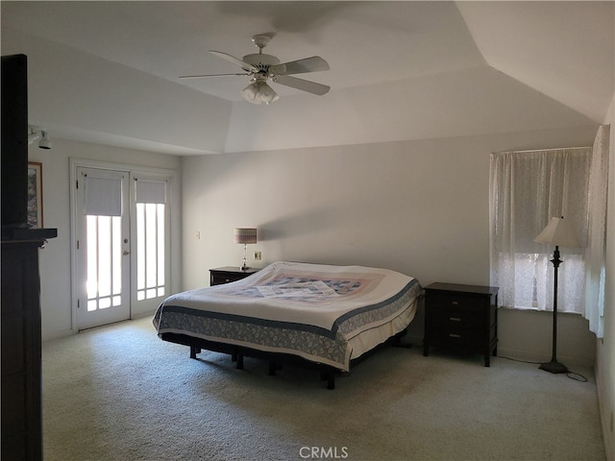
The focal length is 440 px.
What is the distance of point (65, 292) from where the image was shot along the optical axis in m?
5.25

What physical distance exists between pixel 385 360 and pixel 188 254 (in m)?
3.68

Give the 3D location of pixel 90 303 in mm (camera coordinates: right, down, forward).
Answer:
(-2718, 922, 5566)

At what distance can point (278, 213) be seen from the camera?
6070mm

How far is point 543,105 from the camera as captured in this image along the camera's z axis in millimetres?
4148

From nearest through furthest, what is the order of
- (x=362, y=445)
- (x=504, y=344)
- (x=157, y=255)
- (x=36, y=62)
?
(x=362, y=445), (x=36, y=62), (x=504, y=344), (x=157, y=255)

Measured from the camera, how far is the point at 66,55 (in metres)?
3.68

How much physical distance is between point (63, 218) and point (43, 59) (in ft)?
7.08

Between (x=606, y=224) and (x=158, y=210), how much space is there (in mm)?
5450

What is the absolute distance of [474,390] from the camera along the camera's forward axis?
3666 millimetres

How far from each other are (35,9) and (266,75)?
1.56 m

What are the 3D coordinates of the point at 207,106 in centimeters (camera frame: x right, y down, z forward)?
(-120, -148, 529)

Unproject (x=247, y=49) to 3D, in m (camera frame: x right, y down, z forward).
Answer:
(-0.49, -1.49, 3.65)

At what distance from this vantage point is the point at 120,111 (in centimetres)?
458

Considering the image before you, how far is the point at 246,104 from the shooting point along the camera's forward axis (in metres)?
5.48

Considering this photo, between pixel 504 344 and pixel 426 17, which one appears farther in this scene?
pixel 504 344

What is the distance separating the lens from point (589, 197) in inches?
161

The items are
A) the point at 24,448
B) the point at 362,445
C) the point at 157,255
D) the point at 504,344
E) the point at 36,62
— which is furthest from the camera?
the point at 157,255

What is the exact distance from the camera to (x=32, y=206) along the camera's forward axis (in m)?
4.86

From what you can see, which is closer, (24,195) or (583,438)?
(24,195)

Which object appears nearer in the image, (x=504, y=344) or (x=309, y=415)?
(x=309, y=415)

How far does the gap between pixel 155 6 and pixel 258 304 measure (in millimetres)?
2380

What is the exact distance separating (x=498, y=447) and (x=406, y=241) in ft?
8.79
